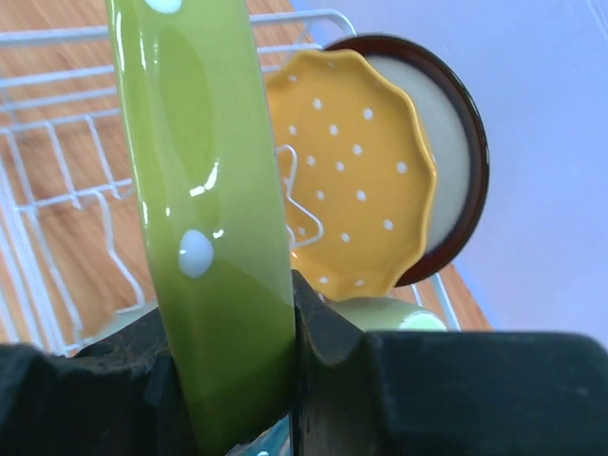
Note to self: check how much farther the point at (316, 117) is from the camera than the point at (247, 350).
23.7 cm
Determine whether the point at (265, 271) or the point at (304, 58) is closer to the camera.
the point at (265, 271)
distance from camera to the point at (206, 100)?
7.6 cm
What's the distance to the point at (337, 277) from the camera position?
34.6 cm
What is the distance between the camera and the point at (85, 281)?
31.9 cm
